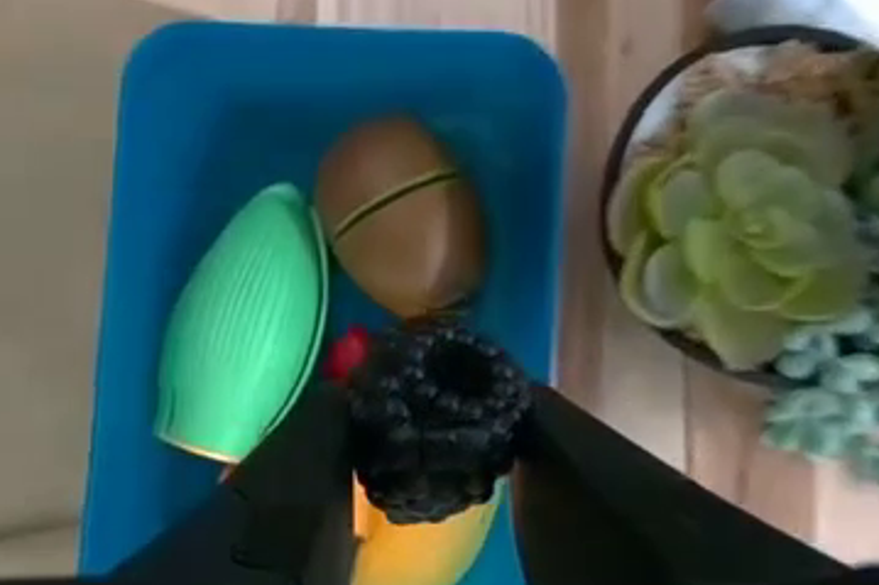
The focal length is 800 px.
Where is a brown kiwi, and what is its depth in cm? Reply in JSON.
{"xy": [402, 216], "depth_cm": 23.6}
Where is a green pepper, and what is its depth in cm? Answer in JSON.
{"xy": [248, 353], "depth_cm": 24.3}
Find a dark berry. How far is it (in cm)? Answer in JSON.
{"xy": [429, 422], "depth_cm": 9.4}
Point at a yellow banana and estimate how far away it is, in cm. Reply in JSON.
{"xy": [410, 559], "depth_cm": 23.8}
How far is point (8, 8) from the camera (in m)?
0.308
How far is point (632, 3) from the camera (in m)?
0.291
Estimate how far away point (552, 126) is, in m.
0.221
